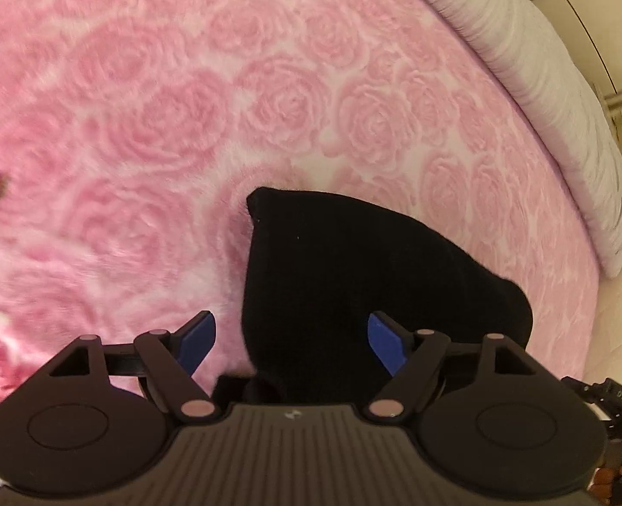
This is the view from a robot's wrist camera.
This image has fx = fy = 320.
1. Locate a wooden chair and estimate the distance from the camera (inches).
This image doesn't seem to have a wooden chair in it.
